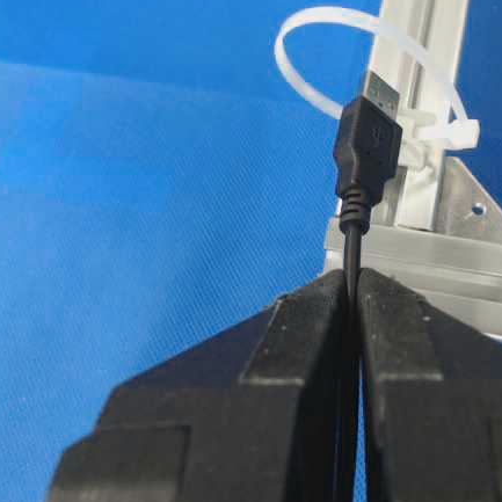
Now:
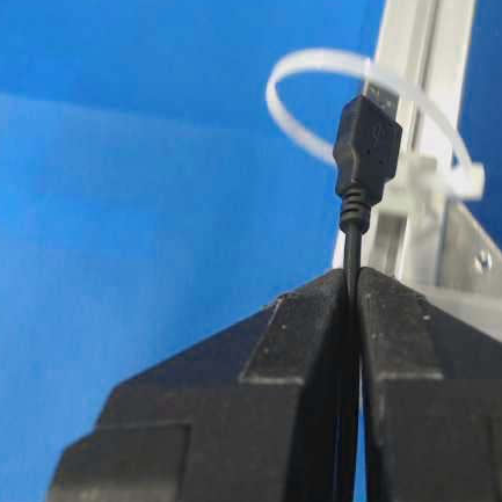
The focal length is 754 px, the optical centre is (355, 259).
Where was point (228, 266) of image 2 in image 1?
[238, 219]
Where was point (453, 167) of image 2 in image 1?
[451, 122]
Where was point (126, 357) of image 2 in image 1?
[142, 303]
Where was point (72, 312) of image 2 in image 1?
[91, 261]
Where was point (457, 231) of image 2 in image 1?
[454, 182]
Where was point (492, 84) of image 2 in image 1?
[490, 50]
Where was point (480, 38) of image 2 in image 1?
[479, 8]
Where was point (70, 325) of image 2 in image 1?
[89, 273]
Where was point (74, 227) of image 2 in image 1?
[92, 183]
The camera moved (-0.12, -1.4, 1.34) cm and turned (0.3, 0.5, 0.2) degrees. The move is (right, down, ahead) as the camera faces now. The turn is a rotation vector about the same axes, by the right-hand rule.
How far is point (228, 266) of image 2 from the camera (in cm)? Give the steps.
Same point in image 1: (238, 219)
Lens distortion: small
Without the rotation = (238, 219) rotated by (-0.3, -0.5, -0.2) degrees = (231, 223)
Shift in y = 223 - 266 = -43 px
Pixels from centre = 223 - 259 = -36 px
Depth = (focal length × move down - pixels from centre × move ahead) / shift = (754 × (-1.4) - (-36) × 1.34) / (-43) = (-1055.6 - (-48.24)) / (-43) = -1007.36 / (-43) = 23.4 cm
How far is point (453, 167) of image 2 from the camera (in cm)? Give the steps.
Same point in image 1: (451, 122)
Lens distortion: small
Without the rotation = (451, 122) rotated by (-0.3, -0.5, -0.2) degrees = (444, 126)
Shift in y = 126 - 167 = -41 px
Pixels from centre = 126 - 259 = -133 px
Depth = (focal length × move down - pixels from centre × move ahead) / shift = (754 × (-1.4) - (-133) × 1.34) / (-41) = (-1055.6 - (-178.22)) / (-41) = -877.38 / (-41) = 21.4 cm
